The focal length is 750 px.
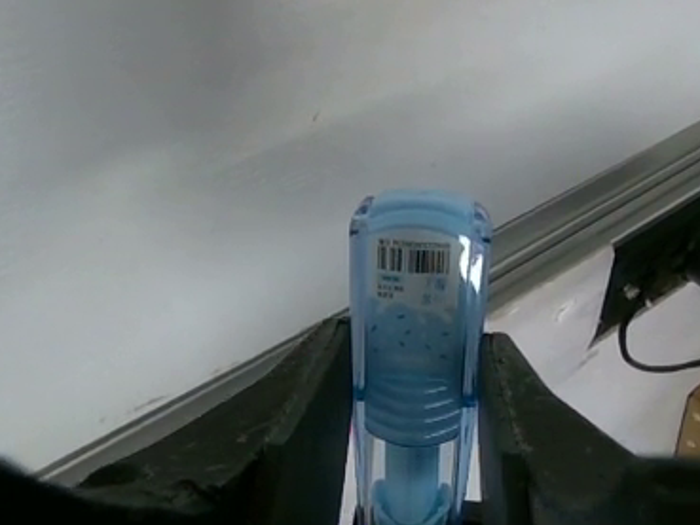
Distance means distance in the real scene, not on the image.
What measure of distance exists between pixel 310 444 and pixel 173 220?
186 millimetres

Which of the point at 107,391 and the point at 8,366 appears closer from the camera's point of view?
the point at 8,366

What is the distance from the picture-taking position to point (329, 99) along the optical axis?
0.926ft

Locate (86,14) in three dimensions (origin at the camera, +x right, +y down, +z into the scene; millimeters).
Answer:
(-73, -70, 218)

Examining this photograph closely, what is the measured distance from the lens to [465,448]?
0.150m

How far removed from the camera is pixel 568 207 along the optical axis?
1.398 feet

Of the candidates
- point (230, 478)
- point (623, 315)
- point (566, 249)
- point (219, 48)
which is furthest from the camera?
point (623, 315)

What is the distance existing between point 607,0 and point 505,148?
8.4cm

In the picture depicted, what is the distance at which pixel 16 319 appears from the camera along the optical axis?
26.6 cm

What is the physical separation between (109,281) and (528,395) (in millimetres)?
208

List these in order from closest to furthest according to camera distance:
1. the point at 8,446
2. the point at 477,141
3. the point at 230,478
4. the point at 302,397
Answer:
the point at 230,478, the point at 302,397, the point at 8,446, the point at 477,141

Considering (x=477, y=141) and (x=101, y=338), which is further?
(x=477, y=141)

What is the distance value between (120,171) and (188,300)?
0.068m

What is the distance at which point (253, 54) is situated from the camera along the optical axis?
25.4 centimetres

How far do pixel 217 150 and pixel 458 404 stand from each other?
0.158 m

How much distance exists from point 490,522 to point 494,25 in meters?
0.253

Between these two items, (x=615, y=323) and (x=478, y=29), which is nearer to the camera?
(x=478, y=29)

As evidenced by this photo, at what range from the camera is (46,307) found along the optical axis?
270 mm

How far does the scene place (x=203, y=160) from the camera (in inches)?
10.56

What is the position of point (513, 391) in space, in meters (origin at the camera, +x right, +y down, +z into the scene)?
(0.023, 0.018, 0.103)

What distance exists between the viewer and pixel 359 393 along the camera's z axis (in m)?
0.146

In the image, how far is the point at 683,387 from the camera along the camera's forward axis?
77.7cm

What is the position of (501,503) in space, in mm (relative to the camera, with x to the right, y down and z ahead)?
(16, 26, 78)
